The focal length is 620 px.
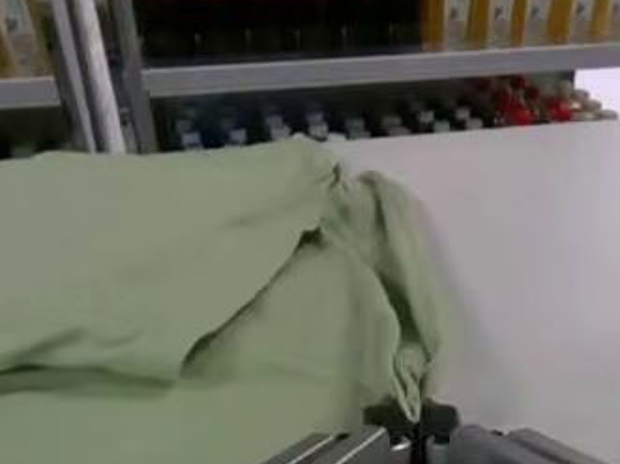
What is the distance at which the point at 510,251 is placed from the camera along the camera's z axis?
30.8 cm

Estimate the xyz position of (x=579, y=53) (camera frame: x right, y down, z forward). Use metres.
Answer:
(0.443, -0.294, 0.976)

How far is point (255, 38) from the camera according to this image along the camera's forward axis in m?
0.93

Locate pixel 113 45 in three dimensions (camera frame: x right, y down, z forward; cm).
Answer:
(-25.8, -24.7, 88.4)

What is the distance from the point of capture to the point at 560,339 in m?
0.24

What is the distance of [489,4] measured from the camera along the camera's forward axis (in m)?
0.95

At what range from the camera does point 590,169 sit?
38.6cm

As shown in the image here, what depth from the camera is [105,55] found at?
0.84 meters

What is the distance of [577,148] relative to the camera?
418mm

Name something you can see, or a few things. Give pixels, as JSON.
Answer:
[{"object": "shirt", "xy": [72, 285]}]

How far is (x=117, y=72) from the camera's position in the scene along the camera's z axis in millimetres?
883
